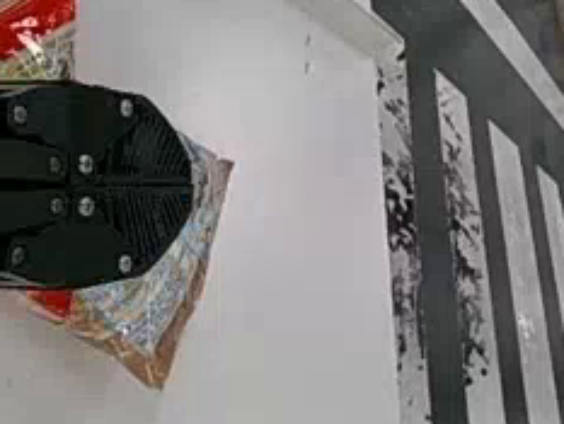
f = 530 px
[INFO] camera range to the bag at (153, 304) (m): 0.30
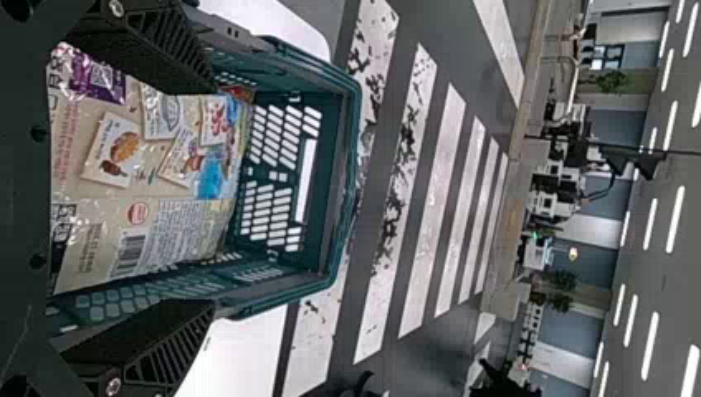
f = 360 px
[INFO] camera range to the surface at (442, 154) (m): 3.18
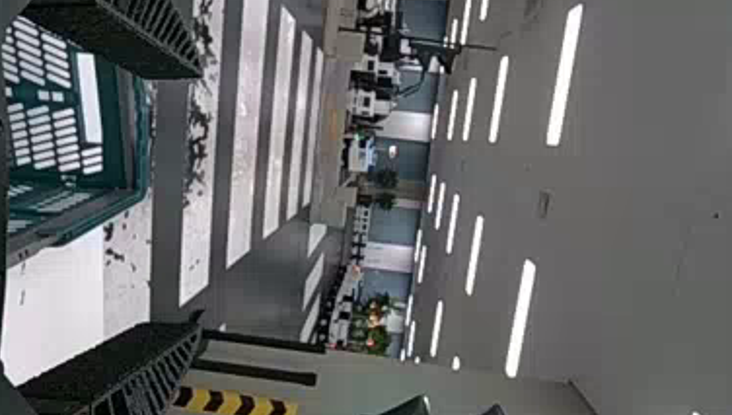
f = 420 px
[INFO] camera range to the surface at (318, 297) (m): 8.60
